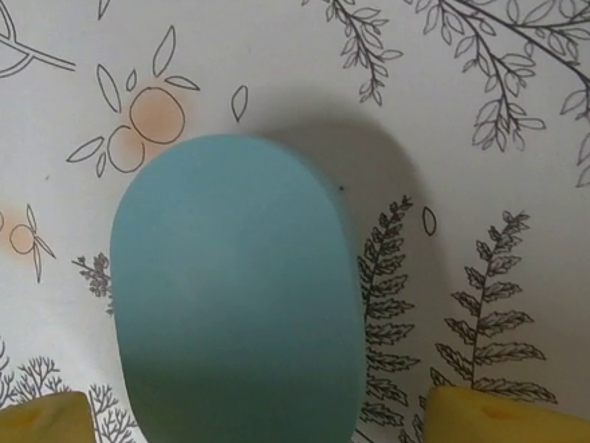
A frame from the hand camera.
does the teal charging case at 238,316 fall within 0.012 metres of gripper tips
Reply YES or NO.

NO.

